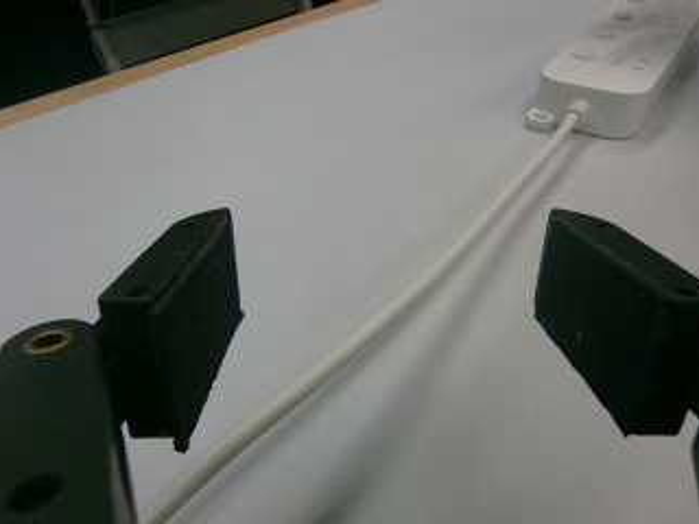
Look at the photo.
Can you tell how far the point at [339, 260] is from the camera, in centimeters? 24.1 centimeters
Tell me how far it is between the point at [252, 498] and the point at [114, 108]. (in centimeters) 36.1 centimeters
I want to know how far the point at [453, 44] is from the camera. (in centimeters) 43.8 centimeters
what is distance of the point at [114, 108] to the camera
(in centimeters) 40.0 centimeters
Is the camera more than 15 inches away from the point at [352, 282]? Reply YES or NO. NO
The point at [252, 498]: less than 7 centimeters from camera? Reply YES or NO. NO
